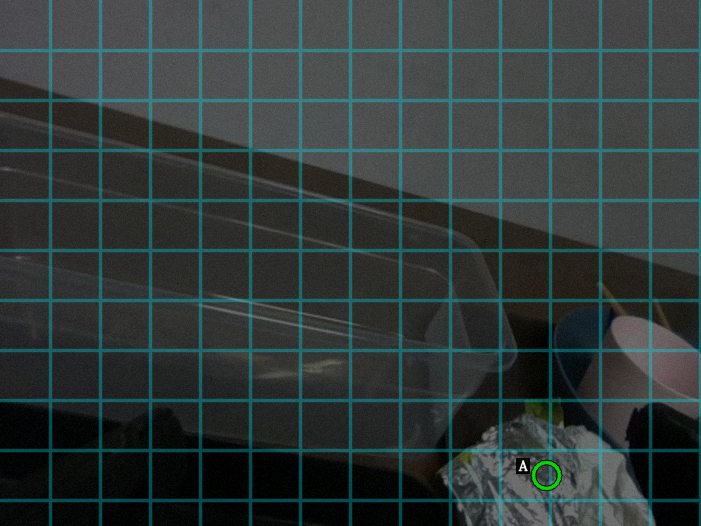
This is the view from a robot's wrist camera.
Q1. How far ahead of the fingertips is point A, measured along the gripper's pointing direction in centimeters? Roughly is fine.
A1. ~11 cm

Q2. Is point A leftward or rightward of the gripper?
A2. right

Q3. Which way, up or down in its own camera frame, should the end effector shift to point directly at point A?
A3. down

